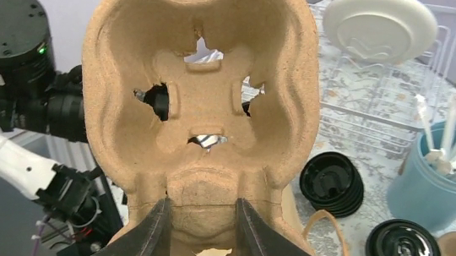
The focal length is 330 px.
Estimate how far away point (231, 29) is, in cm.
16.9
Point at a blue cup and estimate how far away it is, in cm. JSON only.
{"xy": [424, 198], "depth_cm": 46.3}
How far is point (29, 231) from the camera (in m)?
0.667
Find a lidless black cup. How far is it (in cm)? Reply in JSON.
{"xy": [330, 181], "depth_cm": 52.5}
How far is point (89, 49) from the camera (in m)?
0.150
